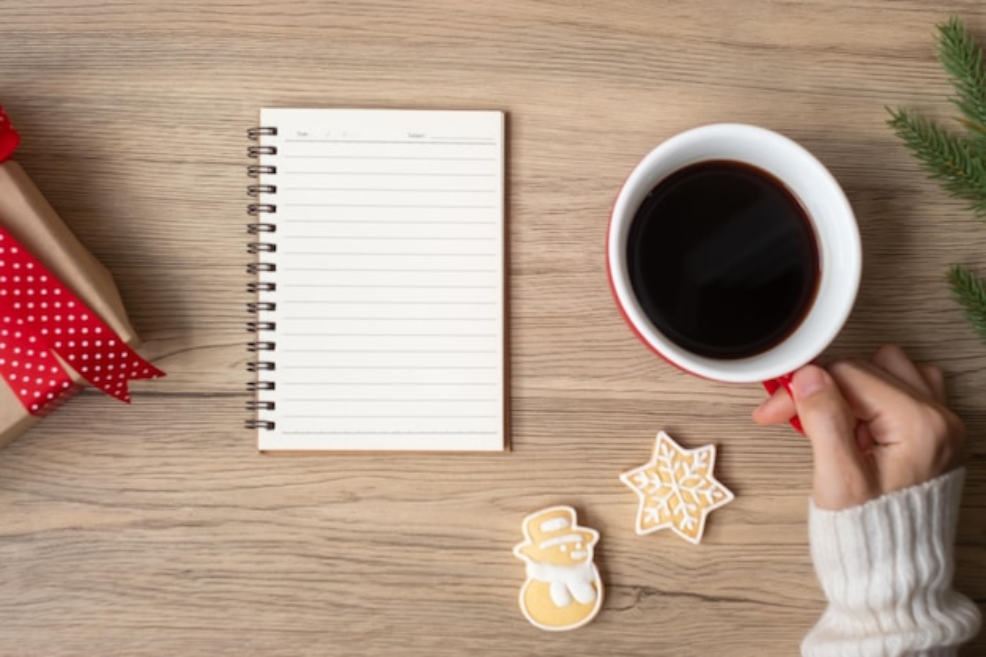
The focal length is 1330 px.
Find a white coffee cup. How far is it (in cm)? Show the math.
Location: (818, 211)
Edges: (676, 136), (818, 353)
Span in the image = sqrt((818 - 676)^2 + (353 - 136)^2) = 259 px
Actual span ≈ 10.4 cm
Distance from the camera = focal length * actual span / span in the image = 1330 * 10.4 / 259 = 53.4 cm
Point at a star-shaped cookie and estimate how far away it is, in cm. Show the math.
Location: (676, 489)
Edges: (676, 533), (678, 445)
Span in the image = sqrt((678 - 676)^2 + (533 - 445)^2) = 88 px
Actual span ≈ 3.9 cm
Distance from the camera = focal length * actual span / span in the image = 1330 * 3.9 / 88 = 58.9 cm
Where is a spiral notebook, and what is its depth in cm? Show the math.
Location: (380, 279)
Edges: (374, 112), (383, 449)
Span in the image = sqrt((383 - 374)^2 + (449 - 112)^2) = 337 px
Actual span ≈ 14.9 cm
Distance from the camera = focal length * actual span / span in the image = 1330 * 14.9 / 337 = 58.8 cm
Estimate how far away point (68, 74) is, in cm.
58.5
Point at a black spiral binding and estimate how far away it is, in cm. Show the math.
Location: (254, 270)
Edges: (260, 128), (260, 427)
Span in the image = 427 - 128 = 299 px
Actual span ≈ 13.2 cm
Distance from the camera = focal length * actual span / span in the image = 1330 * 13.2 / 299 = 58.7 cm
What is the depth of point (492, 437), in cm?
58.2
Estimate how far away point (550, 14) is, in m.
0.591
